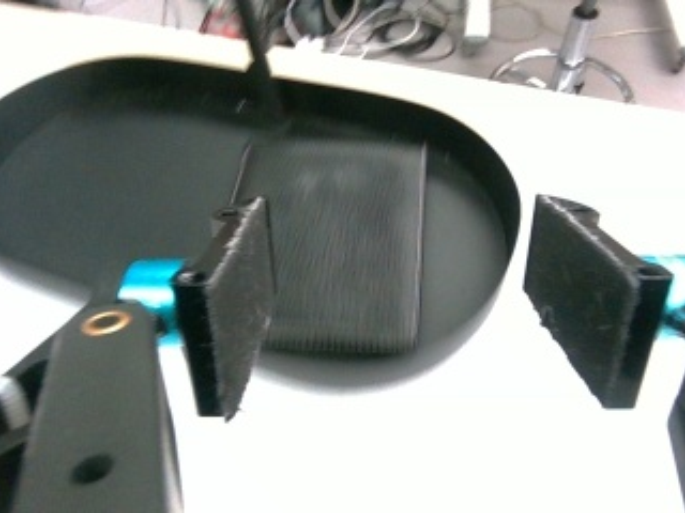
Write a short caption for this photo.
An open robot gripper hovers near a dark, rounded tray with a ridged black square inside, on a white table.

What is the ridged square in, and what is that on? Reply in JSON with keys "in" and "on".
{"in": "black tray", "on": "white table"}

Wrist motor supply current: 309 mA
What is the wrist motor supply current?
The wrist motor supply current is 309 mA.

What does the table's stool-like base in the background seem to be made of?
The base in the background seems to be made of shiny metal, possibly chrome.

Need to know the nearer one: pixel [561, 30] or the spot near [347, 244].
The spot near [347, 244]

